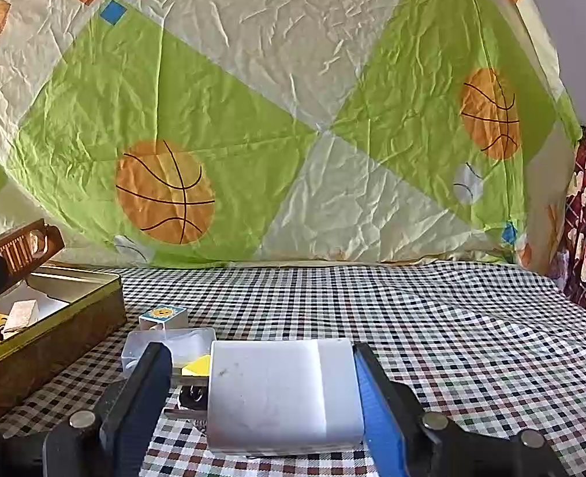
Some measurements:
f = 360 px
the spot at pixel x=243, y=225 distance from viewpoint	52.1 cm
the spot at pixel x=241, y=104 depth value	48.7 cm
depth to the spot at pixel x=369, y=383	9.4 cm
farther from camera (the spot at pixel x=339, y=386 vs the spot at pixel x=124, y=205)	the spot at pixel x=124, y=205
